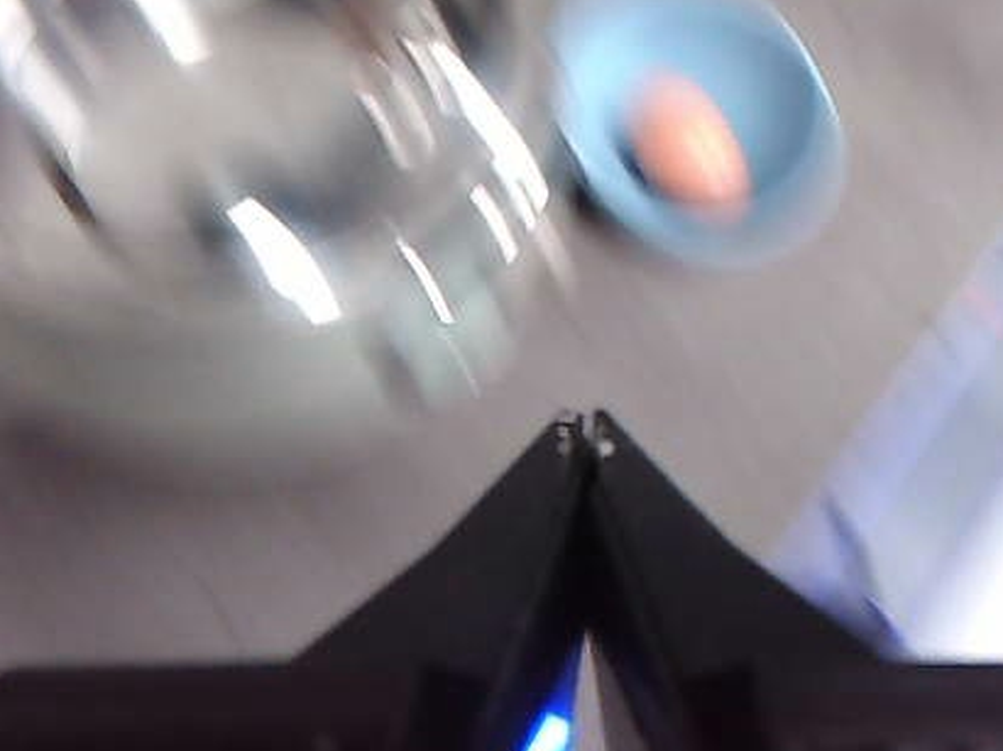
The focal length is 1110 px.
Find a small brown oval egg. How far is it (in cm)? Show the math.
Pixel: (688, 150)
Edge pixels: (652, 81), (717, 211)
Apparent size = √((717 − 652)² + (211 − 81)²) = 145 px
Real size ≈ 6.6 cm
Distance from the camera = focal length × real size / apparent size = 1110 × 6.6 / 145 = 50.5 cm
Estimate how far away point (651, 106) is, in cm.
49.9
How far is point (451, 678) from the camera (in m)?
0.066
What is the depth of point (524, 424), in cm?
44.4
